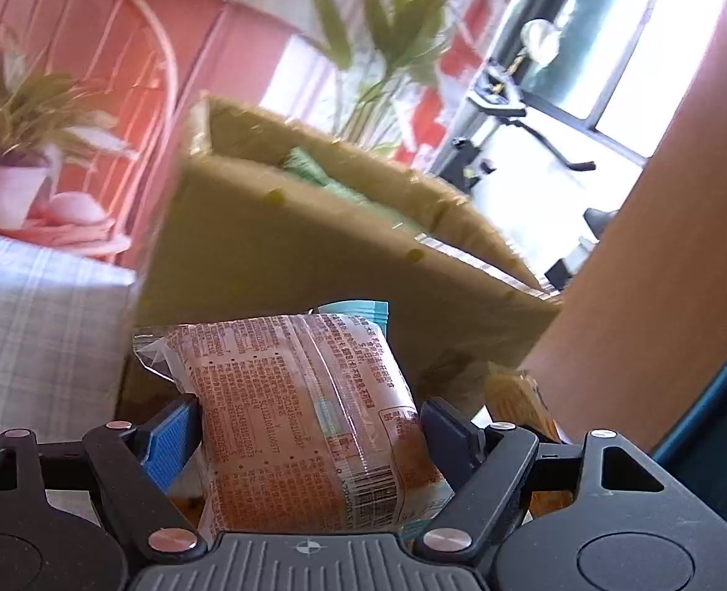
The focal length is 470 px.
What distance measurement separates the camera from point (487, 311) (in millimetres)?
320

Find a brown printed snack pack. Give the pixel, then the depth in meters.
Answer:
(304, 419), 0.131 meters

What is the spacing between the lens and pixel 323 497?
120mm

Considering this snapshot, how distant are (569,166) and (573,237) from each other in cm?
23.7

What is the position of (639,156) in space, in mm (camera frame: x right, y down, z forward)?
(961, -466, 1344)

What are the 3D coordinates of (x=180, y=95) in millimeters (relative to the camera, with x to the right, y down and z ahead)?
(-221, -250, 508)

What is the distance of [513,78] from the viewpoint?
1.84 meters

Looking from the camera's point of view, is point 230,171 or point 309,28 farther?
point 309,28

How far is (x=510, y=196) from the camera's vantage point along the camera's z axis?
1649mm

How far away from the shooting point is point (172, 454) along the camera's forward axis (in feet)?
0.35

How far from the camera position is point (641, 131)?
1383 mm

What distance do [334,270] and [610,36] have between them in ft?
6.35

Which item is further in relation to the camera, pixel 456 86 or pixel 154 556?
pixel 456 86

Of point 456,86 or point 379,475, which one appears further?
point 456,86

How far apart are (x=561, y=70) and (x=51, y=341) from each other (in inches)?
80.17

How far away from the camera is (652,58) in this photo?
1.34 meters

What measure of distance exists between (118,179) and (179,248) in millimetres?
382

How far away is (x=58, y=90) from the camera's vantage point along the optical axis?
0.40 metres
